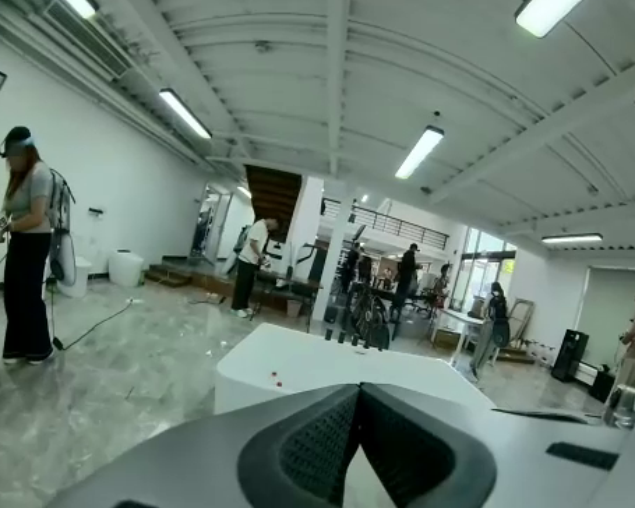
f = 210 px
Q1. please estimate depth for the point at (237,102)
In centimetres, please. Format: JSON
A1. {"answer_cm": 274.1}

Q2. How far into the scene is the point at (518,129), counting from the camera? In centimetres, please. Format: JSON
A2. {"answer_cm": 147.9}

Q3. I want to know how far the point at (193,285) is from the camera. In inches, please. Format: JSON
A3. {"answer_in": 166.7}

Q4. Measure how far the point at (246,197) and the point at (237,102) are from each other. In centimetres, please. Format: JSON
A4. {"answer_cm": 288.6}

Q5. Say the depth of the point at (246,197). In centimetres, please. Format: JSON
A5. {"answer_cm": 546.5}

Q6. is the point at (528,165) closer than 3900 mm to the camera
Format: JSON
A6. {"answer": true}

